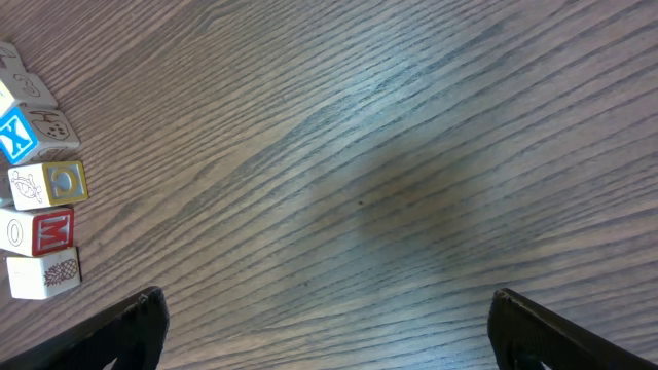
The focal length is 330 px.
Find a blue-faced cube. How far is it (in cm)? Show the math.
Position in the image: (39, 139)
Edges: (40, 109), (40, 161)
Span in pixels = 161 - 109 = 52 px
Physical span: about 3.7 cm
Distance from the camera = focal length * physical span / span in pixels = 330 * 3.7 / 52 = 23.5 cm
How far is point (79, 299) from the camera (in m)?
0.27
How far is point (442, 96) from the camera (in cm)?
19.0
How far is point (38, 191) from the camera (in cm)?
22.3
